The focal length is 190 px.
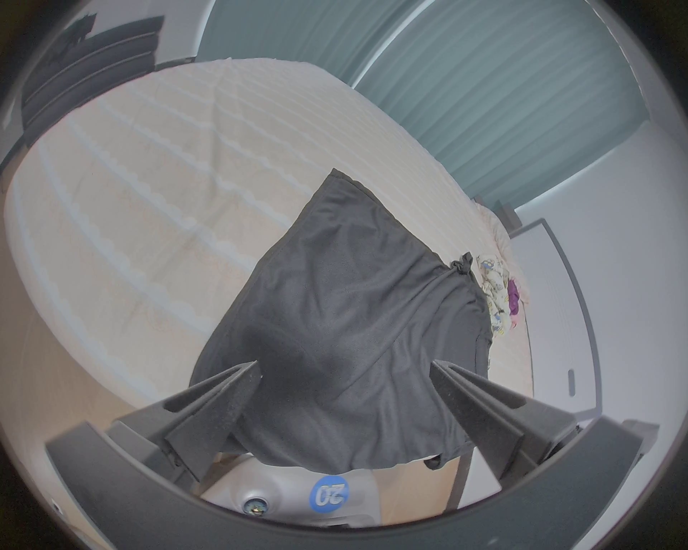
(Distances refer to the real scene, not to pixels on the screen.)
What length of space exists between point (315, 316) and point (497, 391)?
17.1 centimetres

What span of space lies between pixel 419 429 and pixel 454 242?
537 mm

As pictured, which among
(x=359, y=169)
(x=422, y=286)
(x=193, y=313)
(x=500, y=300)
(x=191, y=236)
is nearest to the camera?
(x=193, y=313)

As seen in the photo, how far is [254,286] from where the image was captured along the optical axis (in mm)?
171

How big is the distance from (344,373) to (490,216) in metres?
1.53

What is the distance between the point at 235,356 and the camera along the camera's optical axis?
0.444ft

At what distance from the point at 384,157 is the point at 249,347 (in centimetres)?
59.9

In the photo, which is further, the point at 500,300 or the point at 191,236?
the point at 500,300

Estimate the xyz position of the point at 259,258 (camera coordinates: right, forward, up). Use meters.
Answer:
(-0.091, 0.193, 0.017)

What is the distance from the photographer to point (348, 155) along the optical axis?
15.38 inches

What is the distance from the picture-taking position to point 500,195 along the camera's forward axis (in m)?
1.36

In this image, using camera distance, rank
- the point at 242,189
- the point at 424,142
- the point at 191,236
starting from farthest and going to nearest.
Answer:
the point at 424,142
the point at 242,189
the point at 191,236

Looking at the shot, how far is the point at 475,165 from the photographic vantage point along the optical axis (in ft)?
3.96

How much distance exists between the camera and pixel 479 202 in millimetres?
1430

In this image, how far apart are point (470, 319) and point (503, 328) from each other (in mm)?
258

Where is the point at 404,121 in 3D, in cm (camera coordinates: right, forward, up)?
(47.4, 113.1, 116.8)

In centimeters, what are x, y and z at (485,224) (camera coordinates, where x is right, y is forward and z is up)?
(98.1, 105.9, 34.5)

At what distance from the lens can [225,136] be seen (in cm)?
22.3

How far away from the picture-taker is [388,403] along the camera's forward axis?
0.666 ft

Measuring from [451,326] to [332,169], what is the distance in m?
0.39

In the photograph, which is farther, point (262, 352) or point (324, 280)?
point (324, 280)

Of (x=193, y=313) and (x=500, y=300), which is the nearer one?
(x=193, y=313)

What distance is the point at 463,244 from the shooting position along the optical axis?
1.980 ft
